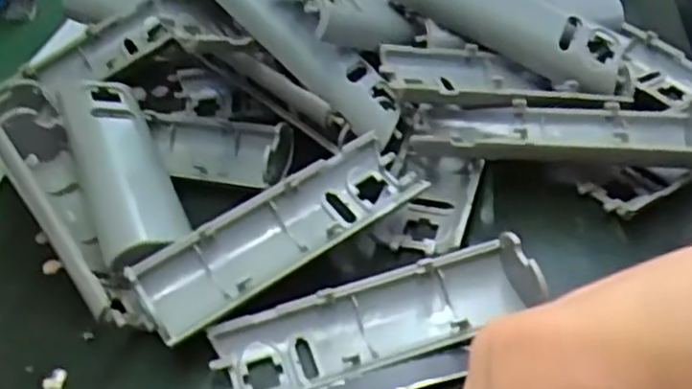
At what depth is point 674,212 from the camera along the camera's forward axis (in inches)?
10.98

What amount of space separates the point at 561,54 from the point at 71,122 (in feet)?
0.673

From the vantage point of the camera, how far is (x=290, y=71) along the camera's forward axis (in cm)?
28.5

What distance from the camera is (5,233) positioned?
29.5 centimetres

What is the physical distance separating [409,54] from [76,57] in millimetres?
162

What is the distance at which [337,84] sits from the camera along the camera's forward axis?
282 millimetres

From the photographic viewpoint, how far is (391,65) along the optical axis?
0.299 m

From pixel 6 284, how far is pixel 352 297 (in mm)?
134

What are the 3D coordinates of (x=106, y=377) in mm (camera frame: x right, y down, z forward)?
(-78, 60, 239)

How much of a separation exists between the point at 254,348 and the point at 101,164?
0.103 metres

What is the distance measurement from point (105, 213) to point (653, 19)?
32.8cm

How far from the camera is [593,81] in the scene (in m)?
0.308

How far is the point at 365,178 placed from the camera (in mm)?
279

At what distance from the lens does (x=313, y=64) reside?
0.927ft

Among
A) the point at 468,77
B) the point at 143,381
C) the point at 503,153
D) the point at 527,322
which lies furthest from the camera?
the point at 468,77

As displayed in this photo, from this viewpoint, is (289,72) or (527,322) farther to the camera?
(289,72)

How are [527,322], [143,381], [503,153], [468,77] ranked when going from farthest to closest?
[468,77] > [503,153] > [143,381] > [527,322]

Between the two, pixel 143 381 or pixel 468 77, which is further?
pixel 468 77

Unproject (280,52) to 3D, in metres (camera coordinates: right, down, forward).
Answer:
(-0.025, -0.055, 0.283)

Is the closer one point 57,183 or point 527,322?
point 527,322

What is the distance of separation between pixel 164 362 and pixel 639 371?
154 millimetres

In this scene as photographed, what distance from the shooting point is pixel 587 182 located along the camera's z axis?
278 millimetres

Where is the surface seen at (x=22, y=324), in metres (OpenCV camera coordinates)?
(-0.115, 0.046, 0.260)
